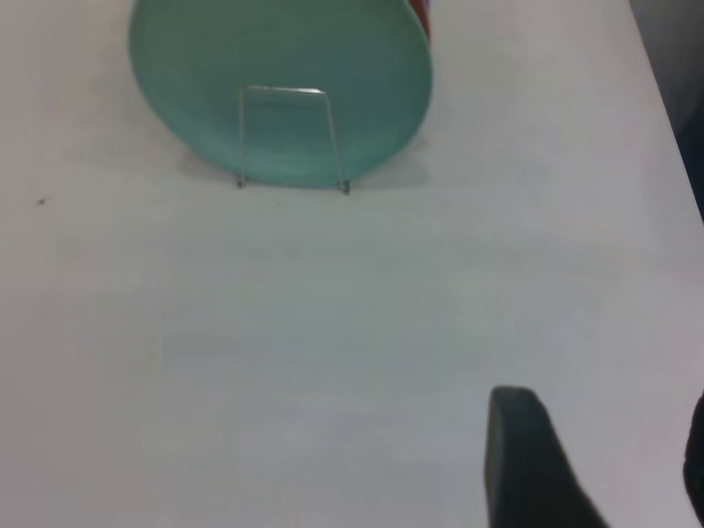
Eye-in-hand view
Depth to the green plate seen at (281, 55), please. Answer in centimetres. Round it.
Roughly 49 centimetres.
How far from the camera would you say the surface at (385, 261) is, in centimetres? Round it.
50 centimetres from the camera.
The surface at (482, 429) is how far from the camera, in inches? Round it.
Approximately 17 inches.
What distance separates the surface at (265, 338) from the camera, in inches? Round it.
About 18 inches from the camera.
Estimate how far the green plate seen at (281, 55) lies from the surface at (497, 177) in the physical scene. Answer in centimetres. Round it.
Straight line: 20 centimetres.
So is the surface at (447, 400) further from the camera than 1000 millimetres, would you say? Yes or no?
no
